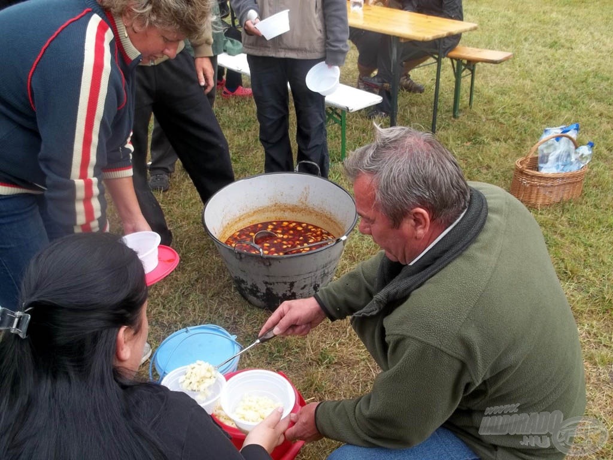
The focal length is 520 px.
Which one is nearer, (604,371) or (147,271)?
(147,271)

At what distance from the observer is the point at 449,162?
56.7 inches

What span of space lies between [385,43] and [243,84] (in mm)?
1819

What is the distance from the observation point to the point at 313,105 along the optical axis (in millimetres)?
3650

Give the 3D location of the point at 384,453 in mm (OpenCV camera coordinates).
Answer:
(237, 682, 1596)

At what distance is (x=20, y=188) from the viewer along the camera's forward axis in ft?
6.17

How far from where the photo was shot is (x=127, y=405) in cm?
116

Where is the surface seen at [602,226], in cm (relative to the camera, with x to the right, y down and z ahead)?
(206, -2, 364)

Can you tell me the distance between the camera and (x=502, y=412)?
1.47 meters

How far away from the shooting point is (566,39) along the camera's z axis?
765 centimetres

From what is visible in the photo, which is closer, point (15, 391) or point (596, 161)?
point (15, 391)

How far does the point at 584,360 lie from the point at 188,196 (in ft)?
9.44

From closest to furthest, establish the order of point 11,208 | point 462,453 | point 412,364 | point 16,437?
point 16,437
point 412,364
point 462,453
point 11,208

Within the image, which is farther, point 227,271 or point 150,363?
point 227,271

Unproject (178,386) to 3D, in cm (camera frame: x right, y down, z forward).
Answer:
(-51, 62, 208)

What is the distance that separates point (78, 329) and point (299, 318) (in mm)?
1041

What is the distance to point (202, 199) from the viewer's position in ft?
11.3

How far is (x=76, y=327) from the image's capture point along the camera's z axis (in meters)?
1.10

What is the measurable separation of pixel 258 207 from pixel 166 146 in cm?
147

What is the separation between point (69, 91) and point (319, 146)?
2.42 meters

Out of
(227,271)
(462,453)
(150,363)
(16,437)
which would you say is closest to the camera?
(16,437)

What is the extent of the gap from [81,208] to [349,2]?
475cm

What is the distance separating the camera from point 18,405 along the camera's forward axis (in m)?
1.08
